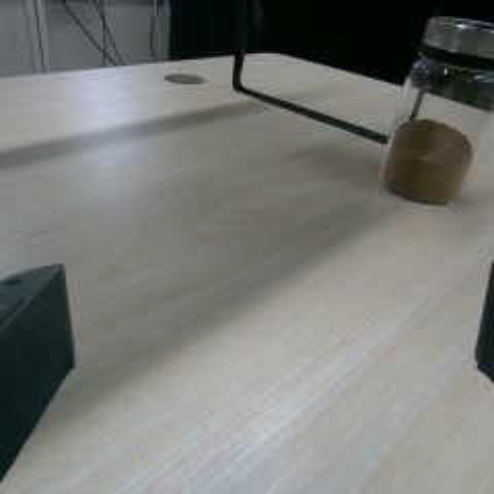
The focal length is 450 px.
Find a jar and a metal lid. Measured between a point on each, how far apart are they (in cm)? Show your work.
Jar: pixel (455, 87), depth ≈ 26.0 cm
Metal lid: pixel (464, 36), depth ≈ 24.6 cm
Offset across the image ≈ 2.4 cm
Depth offset = 26.0 − 24.6 = 1.4 cm
Straight-line distance = √(offset across the image² + depth offset²) = √(2.4² + 1.4²) = 2.8 cm
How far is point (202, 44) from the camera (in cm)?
151.7
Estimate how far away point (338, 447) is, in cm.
14.2
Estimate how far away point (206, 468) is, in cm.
13.2
